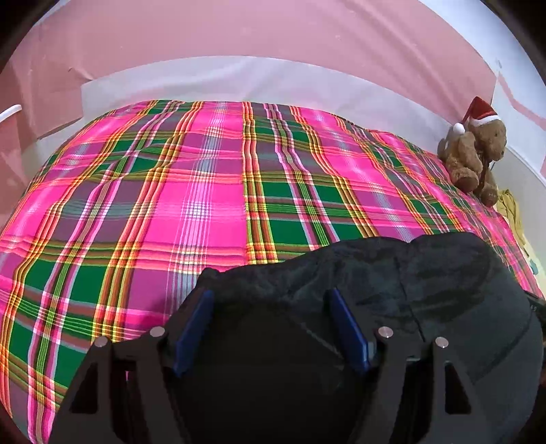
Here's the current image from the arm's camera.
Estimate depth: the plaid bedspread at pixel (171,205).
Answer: Close to 20.5cm.
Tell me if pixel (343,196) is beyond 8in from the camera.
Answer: yes
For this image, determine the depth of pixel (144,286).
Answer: Around 13.7cm.
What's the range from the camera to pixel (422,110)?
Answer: About 51.8cm from the camera.
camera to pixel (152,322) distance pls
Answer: About 12.0cm.
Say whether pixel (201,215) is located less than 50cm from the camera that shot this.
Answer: yes
